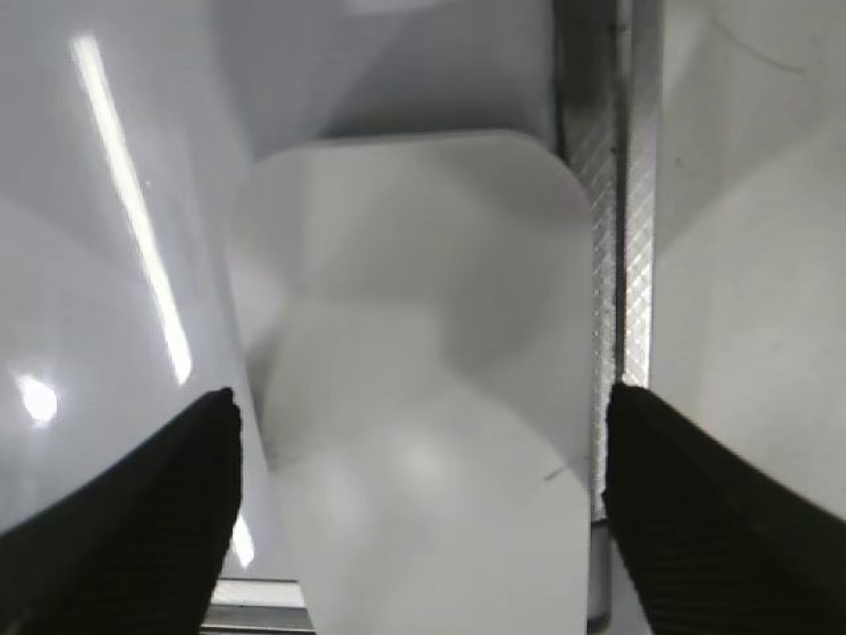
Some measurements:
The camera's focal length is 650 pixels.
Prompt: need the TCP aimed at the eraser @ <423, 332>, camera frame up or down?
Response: up

